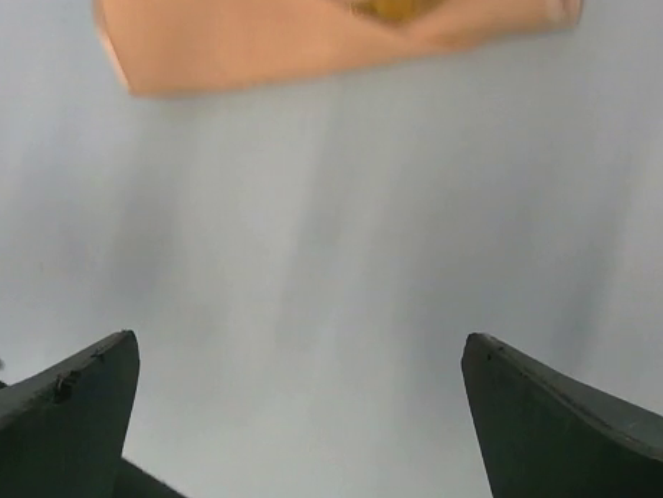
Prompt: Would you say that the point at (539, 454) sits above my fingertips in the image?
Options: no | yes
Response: no

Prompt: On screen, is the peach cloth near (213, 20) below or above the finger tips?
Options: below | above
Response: above

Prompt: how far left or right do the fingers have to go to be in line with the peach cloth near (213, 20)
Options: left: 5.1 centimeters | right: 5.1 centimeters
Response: left: 5.1 centimeters

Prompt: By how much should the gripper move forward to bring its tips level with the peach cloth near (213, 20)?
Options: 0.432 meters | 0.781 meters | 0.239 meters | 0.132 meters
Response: 0.239 meters

